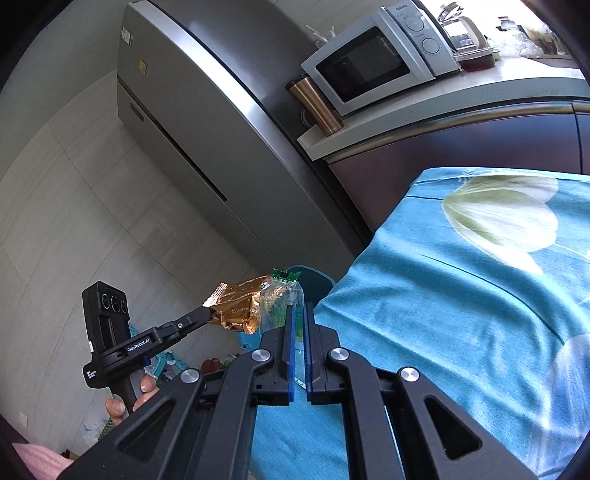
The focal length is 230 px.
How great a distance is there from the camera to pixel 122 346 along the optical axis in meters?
0.154

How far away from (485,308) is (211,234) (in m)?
1.375

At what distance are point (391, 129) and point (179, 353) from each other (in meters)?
1.486

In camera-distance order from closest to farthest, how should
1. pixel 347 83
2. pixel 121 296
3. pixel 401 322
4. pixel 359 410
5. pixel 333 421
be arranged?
pixel 359 410
pixel 333 421
pixel 401 322
pixel 121 296
pixel 347 83

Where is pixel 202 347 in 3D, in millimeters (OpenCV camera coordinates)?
(-592, 580, 1265)

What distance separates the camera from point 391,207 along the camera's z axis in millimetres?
610

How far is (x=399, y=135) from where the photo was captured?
1.394ft

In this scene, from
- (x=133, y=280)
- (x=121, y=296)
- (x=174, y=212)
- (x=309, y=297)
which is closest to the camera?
(x=121, y=296)

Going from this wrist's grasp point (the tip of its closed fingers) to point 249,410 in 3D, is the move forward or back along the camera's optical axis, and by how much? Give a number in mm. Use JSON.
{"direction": "back", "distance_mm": 73}

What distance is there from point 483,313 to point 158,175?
1479 mm

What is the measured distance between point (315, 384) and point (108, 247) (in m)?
1.360

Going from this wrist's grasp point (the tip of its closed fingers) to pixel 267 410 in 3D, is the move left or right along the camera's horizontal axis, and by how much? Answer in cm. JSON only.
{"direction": "left", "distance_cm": 3.1}

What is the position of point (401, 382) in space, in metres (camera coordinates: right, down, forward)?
(0.035, 0.042, 0.061)

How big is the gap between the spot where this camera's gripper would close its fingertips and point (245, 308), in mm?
102

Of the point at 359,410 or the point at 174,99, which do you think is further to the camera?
the point at 174,99

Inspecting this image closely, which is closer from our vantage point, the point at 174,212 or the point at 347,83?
the point at 347,83

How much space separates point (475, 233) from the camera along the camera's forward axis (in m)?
0.175

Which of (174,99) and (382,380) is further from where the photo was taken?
(174,99)

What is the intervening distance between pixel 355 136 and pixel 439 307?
0.478 m

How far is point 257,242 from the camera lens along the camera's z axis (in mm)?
1122

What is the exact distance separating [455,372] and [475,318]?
0.046 m

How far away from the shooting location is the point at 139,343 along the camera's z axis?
16.6cm

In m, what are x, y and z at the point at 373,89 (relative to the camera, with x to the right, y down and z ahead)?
(0.228, -0.488, 0.507)

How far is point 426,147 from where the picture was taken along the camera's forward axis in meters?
0.402

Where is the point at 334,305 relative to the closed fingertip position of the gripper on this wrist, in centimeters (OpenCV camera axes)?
(4.1, 1.9, 11.5)

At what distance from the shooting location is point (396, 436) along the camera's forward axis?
53mm

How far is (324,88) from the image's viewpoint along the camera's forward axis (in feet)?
1.949
